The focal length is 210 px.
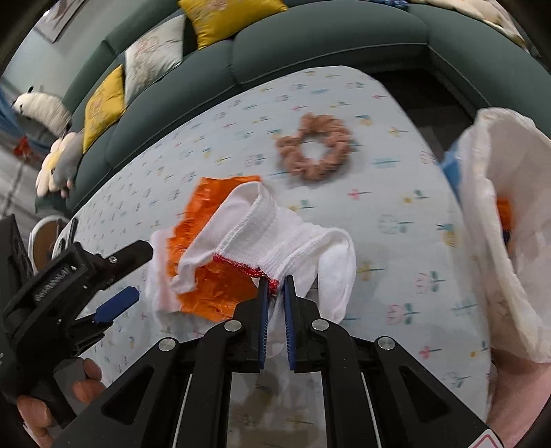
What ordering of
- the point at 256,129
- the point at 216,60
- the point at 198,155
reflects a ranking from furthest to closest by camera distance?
1. the point at 216,60
2. the point at 198,155
3. the point at 256,129

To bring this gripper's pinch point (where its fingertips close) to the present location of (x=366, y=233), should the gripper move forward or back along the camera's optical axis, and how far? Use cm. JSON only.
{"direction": "forward", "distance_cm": 2.3}

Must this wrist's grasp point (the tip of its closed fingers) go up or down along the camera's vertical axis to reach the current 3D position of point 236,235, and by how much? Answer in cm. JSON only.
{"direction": "up", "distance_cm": 3.5}

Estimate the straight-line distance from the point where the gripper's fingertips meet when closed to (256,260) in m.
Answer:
0.026

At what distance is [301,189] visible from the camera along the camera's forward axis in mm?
186

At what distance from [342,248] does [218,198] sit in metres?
0.111

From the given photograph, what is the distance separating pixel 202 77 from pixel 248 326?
0.755 metres

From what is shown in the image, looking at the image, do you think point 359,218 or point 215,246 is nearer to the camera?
point 215,246

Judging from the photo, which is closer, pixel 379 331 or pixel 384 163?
pixel 379 331

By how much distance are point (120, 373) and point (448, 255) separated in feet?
1.352

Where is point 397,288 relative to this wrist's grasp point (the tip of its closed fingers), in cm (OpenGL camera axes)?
(8.4, -0.4, -0.2)

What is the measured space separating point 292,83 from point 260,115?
7.5 centimetres

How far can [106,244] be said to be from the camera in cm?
29.9

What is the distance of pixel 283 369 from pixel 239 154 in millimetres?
220

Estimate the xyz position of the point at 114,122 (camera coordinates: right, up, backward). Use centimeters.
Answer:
(-87.9, 59.0, -78.8)

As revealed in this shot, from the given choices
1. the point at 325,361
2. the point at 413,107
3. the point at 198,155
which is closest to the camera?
the point at 325,361

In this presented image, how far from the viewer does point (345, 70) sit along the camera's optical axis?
224 mm

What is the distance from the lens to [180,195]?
248 millimetres

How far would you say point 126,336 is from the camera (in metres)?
0.213

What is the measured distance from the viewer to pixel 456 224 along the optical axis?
124 millimetres

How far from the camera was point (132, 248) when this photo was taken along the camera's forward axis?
0.416 feet

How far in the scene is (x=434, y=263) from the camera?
125 mm

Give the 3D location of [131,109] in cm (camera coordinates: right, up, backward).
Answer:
(-67.3, 56.7, -69.8)

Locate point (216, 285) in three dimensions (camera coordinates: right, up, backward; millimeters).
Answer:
(-44, -39, -148)

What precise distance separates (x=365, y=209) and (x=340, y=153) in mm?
52

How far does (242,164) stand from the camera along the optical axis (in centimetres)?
22.3

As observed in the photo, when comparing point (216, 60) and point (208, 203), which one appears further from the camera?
point (216, 60)
